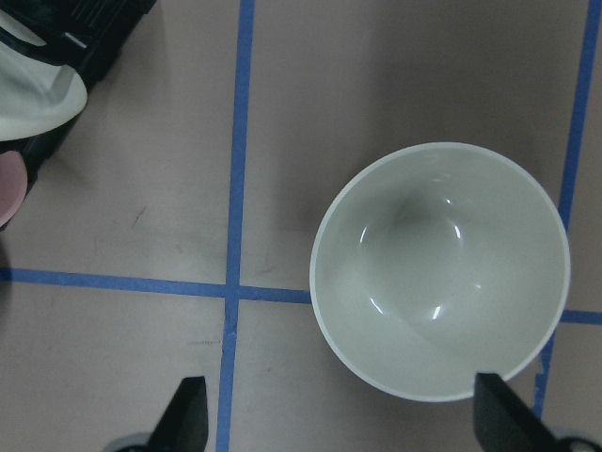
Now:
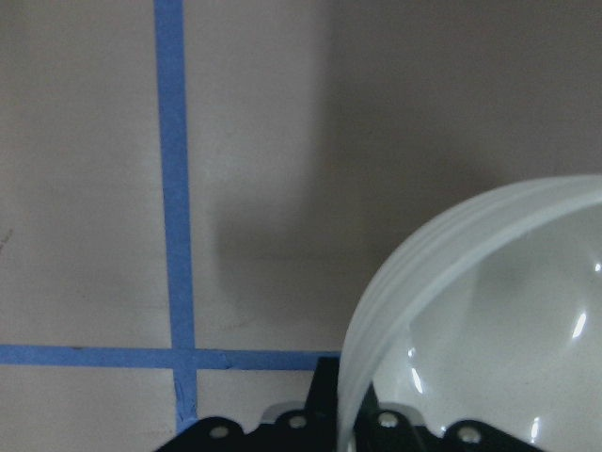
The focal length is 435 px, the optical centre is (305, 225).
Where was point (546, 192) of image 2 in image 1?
[460, 203]
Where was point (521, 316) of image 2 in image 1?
[454, 292]
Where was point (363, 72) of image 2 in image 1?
[344, 127]
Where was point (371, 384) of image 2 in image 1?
on the gripper
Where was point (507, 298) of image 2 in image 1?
[443, 278]
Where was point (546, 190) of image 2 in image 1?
[461, 202]
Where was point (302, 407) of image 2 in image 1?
on the gripper
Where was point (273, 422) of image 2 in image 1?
on the gripper
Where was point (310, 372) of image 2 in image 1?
on the gripper
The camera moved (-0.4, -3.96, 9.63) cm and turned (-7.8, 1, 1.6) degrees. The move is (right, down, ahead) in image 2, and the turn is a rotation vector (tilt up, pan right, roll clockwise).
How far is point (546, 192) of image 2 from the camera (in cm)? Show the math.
Match in image 1: (460, 203)
Lens distortion: small
With the camera's turn undone = (460, 203) rotated by (7.8, -1, -1.6) degrees = (453, 139)
Disparity in x = 453 − 546 = -93 px
Pixels from centre = 453 − 305 = 148 px
Depth = (focal length × move right − pixels from centre × move ahead) / disparity = (435 × (-0.4) − 148 × 9.63) / (-93) = (-174 − 1425.24) / (-93) = -1599.24 / (-93) = 17.2 cm
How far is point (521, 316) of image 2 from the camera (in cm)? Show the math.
Match in image 1: (454, 292)
Lens distortion: small
With the camera's turn undone = (454, 292) rotated by (7.8, -1, -1.6) degrees = (445, 228)
Disparity in y = 228 − 316 = -88 px
Pixels from centre = 228 − 225 = 3 px
Depth = (focal length × move down − pixels from centre × move ahead) / disparity = (435 × (-3.96) − 3 × 9.63) / (-88) = (-1722.6 − 28.89) / (-88) = -1751.49 / (-88) = 19.9 cm
